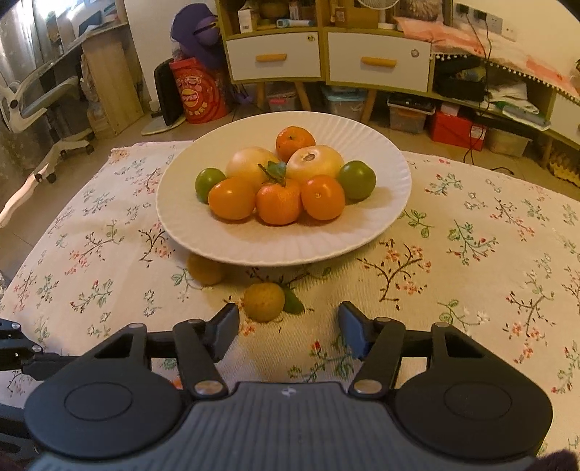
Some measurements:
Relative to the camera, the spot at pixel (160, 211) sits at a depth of 185 mm.
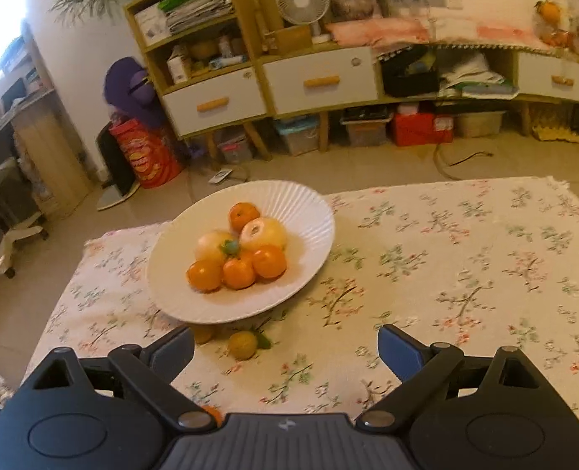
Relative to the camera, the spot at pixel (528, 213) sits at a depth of 296 mm.
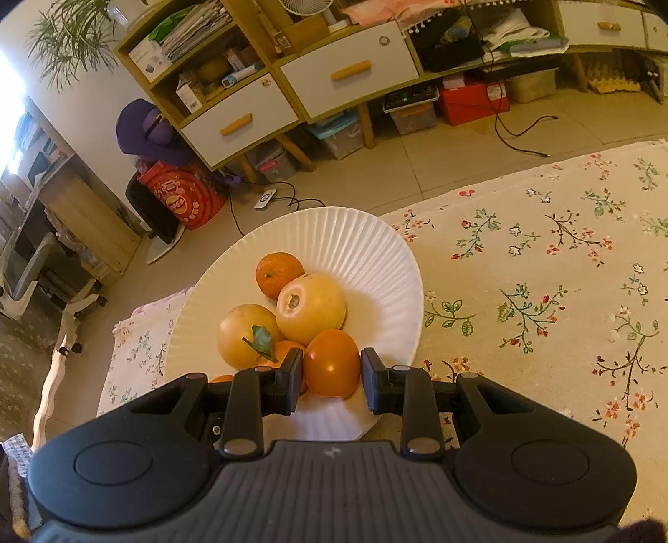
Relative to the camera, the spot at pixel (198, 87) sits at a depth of 811 mm.
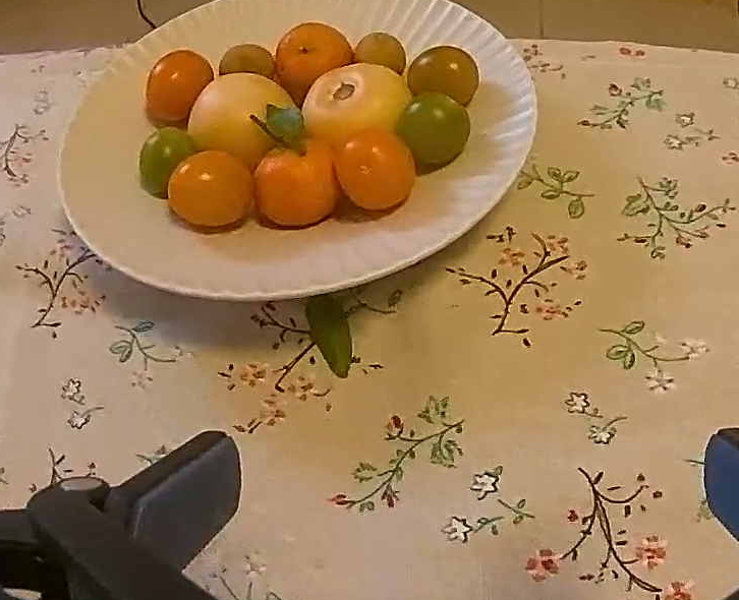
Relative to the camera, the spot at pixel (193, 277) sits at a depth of 271 mm.
